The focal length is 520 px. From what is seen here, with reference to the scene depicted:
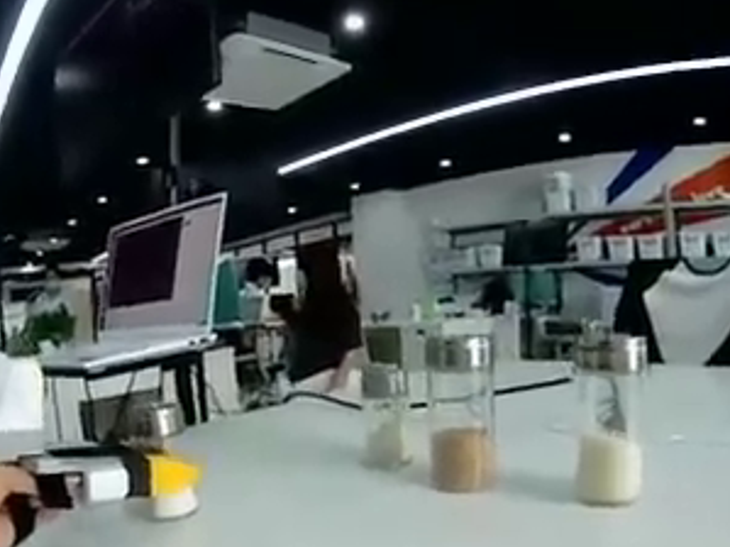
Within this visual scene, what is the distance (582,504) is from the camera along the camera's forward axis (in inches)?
12.81

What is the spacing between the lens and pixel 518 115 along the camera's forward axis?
5.03 metres

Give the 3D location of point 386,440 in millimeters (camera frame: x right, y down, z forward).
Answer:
(20, 153, 456)

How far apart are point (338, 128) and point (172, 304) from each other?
14.838 ft

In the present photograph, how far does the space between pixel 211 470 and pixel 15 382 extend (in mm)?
262

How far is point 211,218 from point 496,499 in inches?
26.42

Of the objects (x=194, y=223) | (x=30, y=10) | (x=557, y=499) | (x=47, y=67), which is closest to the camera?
(x=557, y=499)

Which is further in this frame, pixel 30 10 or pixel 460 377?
pixel 30 10

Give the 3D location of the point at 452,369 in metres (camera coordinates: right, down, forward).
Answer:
(0.067, 0.073, 0.386)

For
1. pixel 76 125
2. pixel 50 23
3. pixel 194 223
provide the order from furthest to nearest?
pixel 50 23 → pixel 76 125 → pixel 194 223

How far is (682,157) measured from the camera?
173.94 inches

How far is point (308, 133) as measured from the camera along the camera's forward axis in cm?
520.6

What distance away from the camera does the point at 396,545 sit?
0.29m

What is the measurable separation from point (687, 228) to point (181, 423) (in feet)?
16.53

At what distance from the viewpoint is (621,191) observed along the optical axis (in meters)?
4.86

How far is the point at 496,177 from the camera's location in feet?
18.72

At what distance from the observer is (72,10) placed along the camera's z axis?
2.59m

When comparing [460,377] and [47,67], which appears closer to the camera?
[460,377]

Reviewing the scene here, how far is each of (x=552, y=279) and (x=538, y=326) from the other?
2.223 feet

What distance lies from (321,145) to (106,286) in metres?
4.44

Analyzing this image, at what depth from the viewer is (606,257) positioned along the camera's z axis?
4824 millimetres

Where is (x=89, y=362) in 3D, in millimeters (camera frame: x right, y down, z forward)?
(-368, 102, 610)

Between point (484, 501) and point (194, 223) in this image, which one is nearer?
point (484, 501)
